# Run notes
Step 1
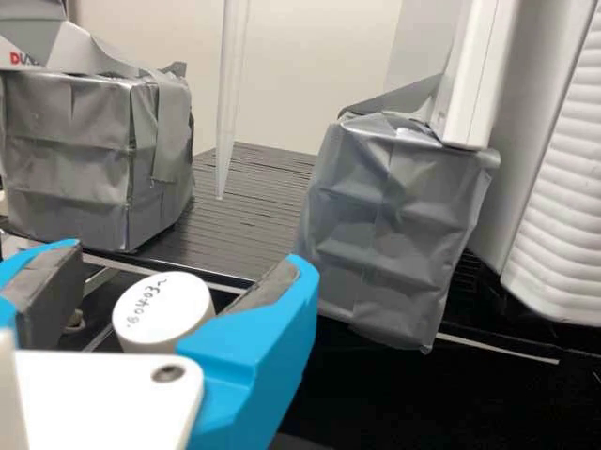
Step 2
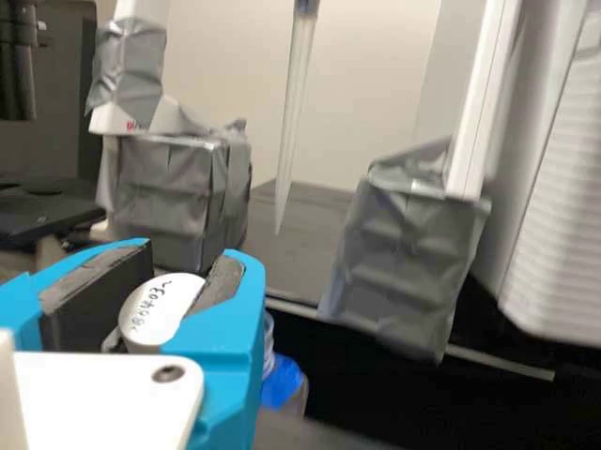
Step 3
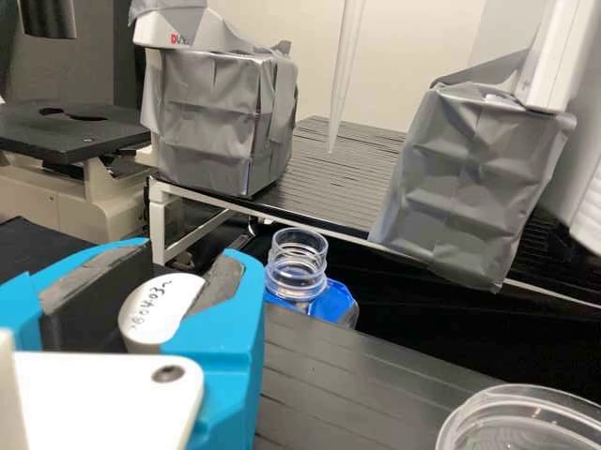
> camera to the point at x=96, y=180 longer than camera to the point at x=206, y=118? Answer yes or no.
yes
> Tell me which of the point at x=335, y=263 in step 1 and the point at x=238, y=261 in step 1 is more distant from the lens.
the point at x=238, y=261 in step 1
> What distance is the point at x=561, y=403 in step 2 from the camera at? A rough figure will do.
31 centimetres
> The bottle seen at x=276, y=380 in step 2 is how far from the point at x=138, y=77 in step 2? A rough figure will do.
26 centimetres
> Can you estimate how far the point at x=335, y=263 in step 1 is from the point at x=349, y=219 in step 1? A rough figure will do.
3 centimetres
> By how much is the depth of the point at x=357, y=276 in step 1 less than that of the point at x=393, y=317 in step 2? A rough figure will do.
6 centimetres
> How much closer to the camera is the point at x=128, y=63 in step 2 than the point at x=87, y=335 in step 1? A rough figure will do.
11 centimetres
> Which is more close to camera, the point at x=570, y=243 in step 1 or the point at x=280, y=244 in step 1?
the point at x=570, y=243 in step 1
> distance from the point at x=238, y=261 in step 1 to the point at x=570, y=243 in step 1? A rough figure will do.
20 centimetres
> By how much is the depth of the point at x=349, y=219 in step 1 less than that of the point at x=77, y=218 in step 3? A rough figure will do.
21 centimetres
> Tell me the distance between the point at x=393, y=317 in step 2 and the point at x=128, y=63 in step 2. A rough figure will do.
28 centimetres
